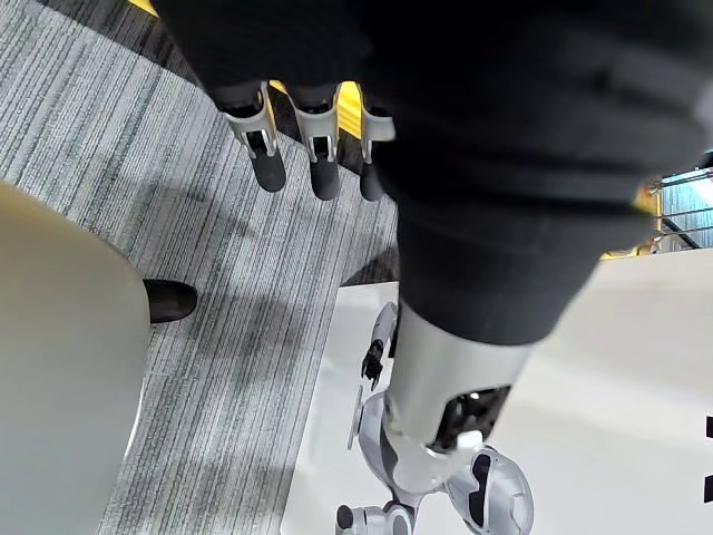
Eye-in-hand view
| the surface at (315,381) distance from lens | 63.3 cm |
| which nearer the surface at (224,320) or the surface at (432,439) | The surface at (432,439) |
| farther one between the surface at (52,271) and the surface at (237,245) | The surface at (237,245) |
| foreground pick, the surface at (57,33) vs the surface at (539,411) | The surface at (539,411) |
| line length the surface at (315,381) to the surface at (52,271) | 53.4 cm |
